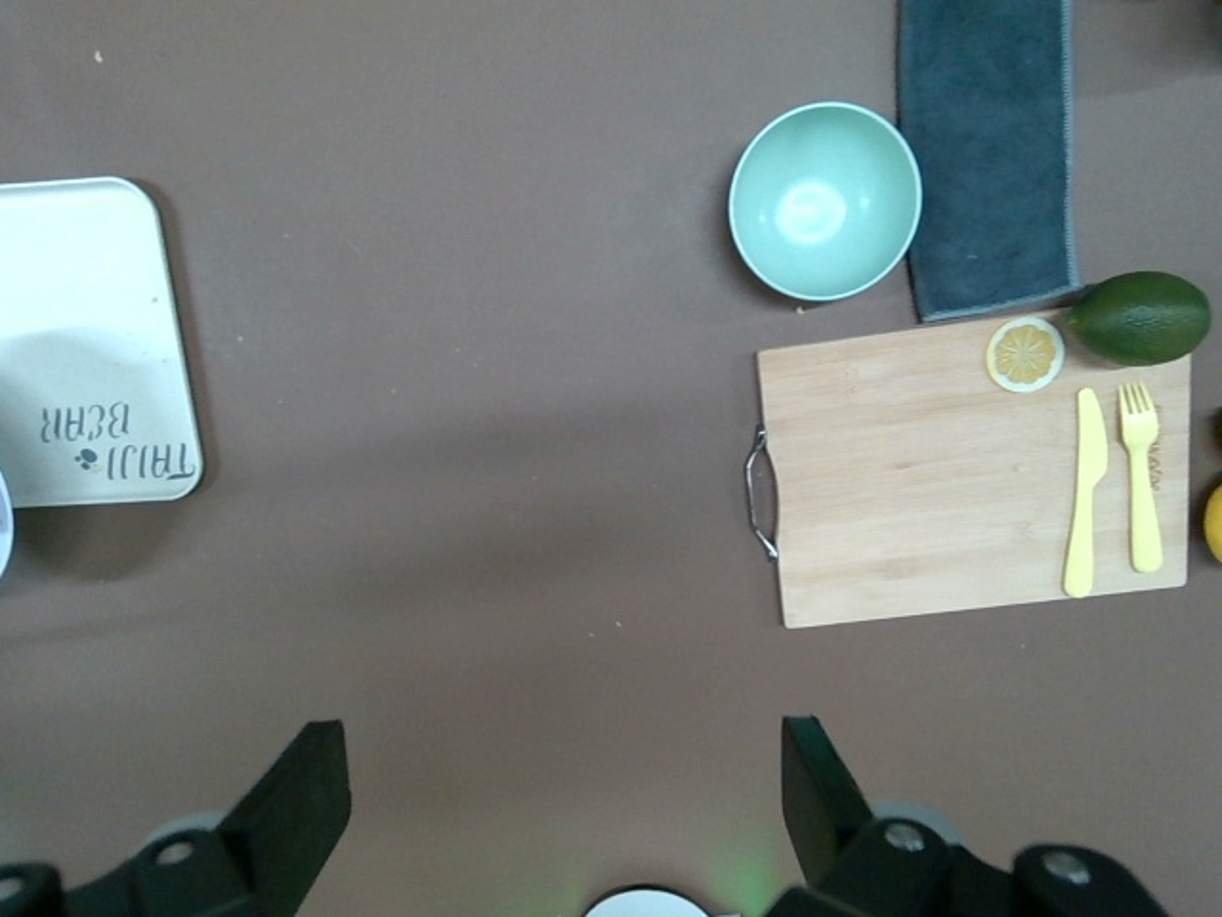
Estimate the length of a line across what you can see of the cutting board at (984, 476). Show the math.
Real size ≈ 23.4 cm
Opposite edges: (968, 322), (998, 603)
Apparent size = √((998 − 968)² + (603 − 322)²) = 283 px
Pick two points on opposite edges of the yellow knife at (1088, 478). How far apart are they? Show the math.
Real size ≈ 16.9 cm
Opposite edges: (1079, 597), (1095, 391)
Apparent size = √((1095 − 1079)² + (597 − 391)²) = 207 px
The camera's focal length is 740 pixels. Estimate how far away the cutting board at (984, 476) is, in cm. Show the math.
Distance from the camera = focal length × real size / apparent size = 740 × 23.4 / 283 = 61.2 cm
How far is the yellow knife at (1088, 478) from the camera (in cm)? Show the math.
Distance from the camera = focal length × real size / apparent size = 740 × 16.9 / 207 = 60.4 cm
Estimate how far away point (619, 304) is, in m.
0.587
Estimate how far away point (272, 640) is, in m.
0.666
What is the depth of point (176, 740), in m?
0.695
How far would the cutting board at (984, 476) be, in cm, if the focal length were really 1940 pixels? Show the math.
Distance from the camera = focal length × real size / apparent size = 1940 × 23.4 / 283 = 160.4 cm
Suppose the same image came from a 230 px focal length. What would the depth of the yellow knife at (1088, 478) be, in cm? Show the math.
Distance from the camera = focal length × real size / apparent size = 230 × 16.9 / 207 = 18.8 cm
